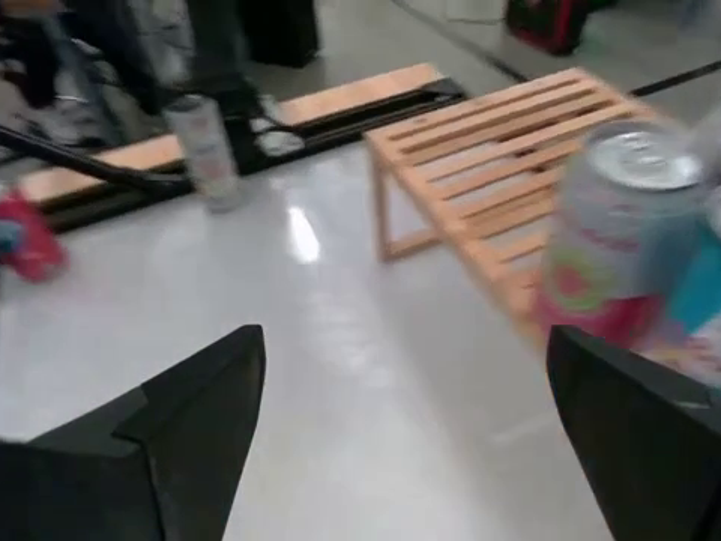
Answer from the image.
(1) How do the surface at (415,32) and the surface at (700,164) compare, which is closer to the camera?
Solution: Looks like the surface at (700,164).
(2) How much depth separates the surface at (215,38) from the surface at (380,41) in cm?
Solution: The surface at (380,41) sits 228.9 centimetres further back.
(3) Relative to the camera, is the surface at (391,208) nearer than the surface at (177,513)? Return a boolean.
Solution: false
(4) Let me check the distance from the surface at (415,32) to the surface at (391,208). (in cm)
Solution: Roughly 267.2 centimetres.
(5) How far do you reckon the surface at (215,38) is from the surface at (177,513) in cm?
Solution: About 66.0 centimetres, straight-line.
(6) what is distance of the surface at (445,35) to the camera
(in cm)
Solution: 287.0 centimetres or so.
